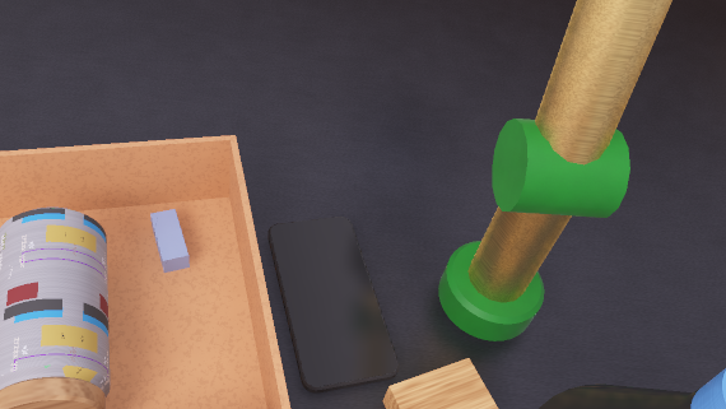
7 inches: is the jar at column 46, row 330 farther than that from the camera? Yes.
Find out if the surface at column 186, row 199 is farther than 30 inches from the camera No.
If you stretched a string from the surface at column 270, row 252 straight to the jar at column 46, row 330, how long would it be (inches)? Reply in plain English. Estimated: 8.0 inches.
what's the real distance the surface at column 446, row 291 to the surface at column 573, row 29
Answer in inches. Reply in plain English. About 9.4 inches apart.
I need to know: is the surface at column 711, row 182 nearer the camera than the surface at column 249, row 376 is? No.
